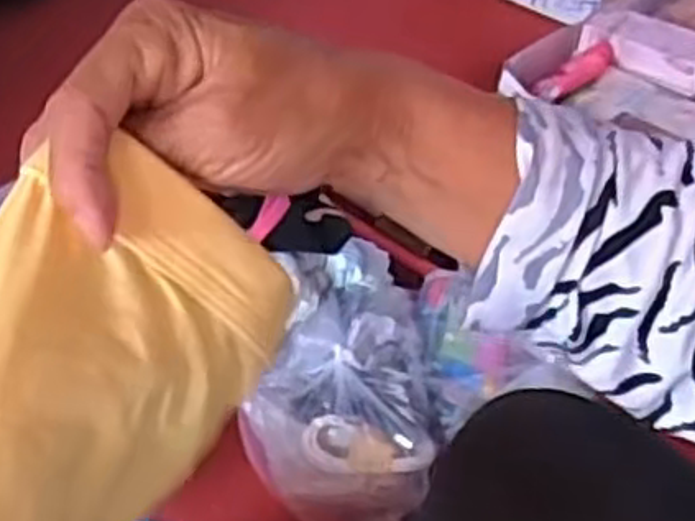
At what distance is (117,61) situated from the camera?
0.30 m

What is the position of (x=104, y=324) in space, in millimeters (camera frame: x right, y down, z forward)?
(-73, 19, 302)

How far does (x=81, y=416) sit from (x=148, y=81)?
0.10 meters

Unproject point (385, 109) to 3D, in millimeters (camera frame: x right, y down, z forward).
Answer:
(11, -49, 344)

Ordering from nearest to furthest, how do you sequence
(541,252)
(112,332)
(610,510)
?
1. (112,332)
2. (541,252)
3. (610,510)

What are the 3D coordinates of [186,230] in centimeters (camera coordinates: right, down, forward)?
(-5.0, -0.9, 31.5)

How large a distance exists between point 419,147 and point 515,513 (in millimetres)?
212

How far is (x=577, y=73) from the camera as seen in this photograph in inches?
41.83

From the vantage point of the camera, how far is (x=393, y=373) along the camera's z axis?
2.171 feet

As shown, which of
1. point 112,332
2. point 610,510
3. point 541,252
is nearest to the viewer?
point 112,332

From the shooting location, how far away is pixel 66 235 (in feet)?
0.97

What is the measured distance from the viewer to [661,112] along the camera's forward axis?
1.04 metres

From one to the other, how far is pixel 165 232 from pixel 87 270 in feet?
0.09

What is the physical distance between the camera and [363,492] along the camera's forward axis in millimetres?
633

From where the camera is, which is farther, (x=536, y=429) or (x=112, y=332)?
(x=536, y=429)

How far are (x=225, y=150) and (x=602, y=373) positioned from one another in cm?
17.6

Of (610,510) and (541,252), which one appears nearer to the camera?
(541,252)

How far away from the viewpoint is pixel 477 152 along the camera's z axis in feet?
1.18

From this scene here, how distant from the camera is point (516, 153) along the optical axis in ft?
1.19

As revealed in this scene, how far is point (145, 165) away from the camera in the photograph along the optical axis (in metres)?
0.31

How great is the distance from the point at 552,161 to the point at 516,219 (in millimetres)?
22

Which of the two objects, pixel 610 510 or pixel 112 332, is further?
pixel 610 510

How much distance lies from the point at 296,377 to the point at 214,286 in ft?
1.16
